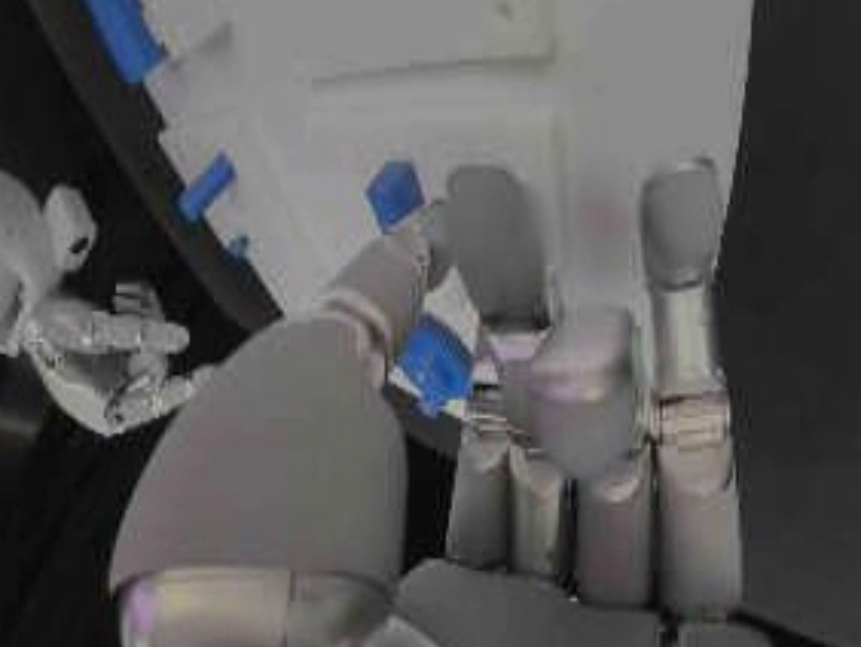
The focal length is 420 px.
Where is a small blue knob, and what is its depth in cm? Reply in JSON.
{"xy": [435, 358], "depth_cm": 24.0}
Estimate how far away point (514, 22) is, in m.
0.103
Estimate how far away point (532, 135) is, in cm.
12.5
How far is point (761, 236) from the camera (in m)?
0.109
